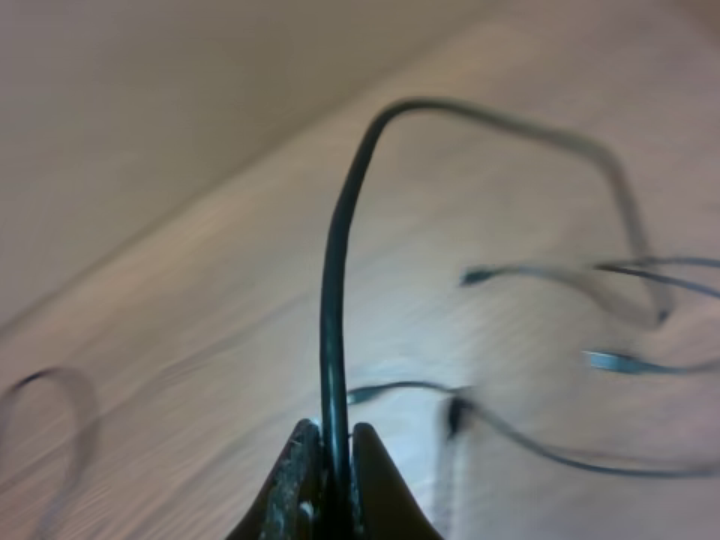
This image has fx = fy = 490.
Question: Looking at this photo, what's the depth of the spot at 45,512 in cm? Use a full sentence.
Answer: The range from the camera to the spot at 45,512 is 47.5cm.

Question: What's the distance from my viewpoint to the spot at 632,225 in cm? Use a full sentence.
Answer: Measured from the camera, the spot at 632,225 is 45.0cm away.

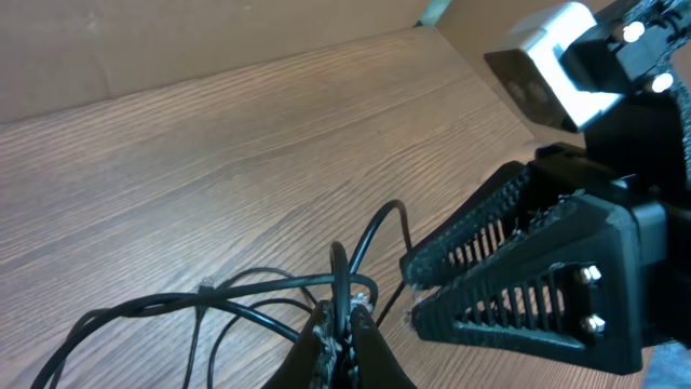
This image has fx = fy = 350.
Question: Looking at this photo, what's the depth of the spot at 626,209 in cm? Use a full sentence.
Answer: The range from the camera to the spot at 626,209 is 11.4cm.

Question: What's the distance from my viewpoint to the spot at 259,44 in cm? Use a full sentence.
Answer: Measured from the camera, the spot at 259,44 is 56.3cm away.

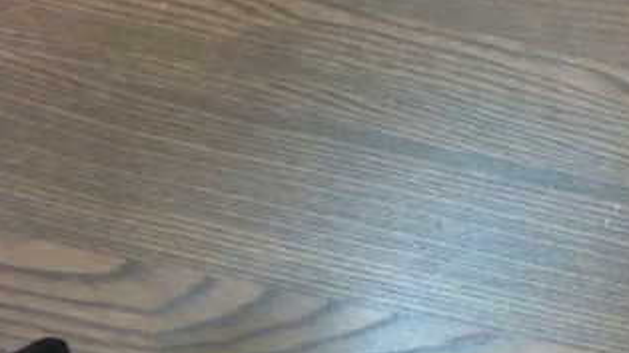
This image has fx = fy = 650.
Question: Looking at this photo, what's the depth of the spot at 314,202 in cm? Use a full sentence.
Answer: The range from the camera to the spot at 314,202 is 34.1cm.

Question: What's the distance from my viewpoint to the spot at 328,158 in cm? Use a full sentence.
Answer: Measured from the camera, the spot at 328,158 is 34.7cm away.

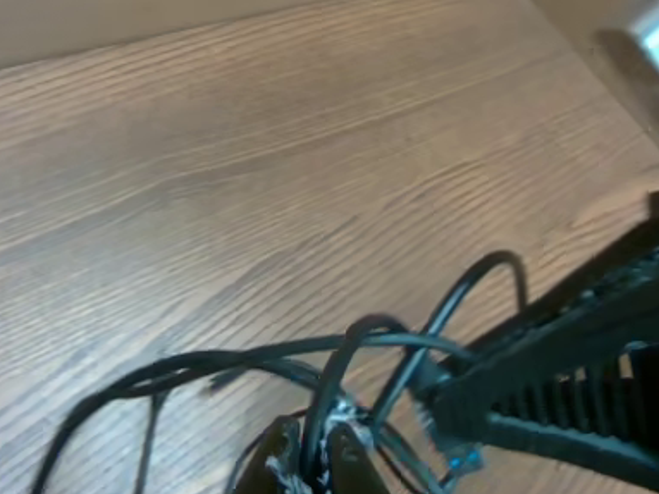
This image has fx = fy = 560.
Question: Looking at this photo, what's the depth of the spot at 45,98 in cm? Use a full sentence.
Answer: The range from the camera to the spot at 45,98 is 47.6cm.

Question: What's the distance from my viewpoint to the spot at 506,11 in cm? Use a full sentence.
Answer: Measured from the camera, the spot at 506,11 is 80.6cm away.

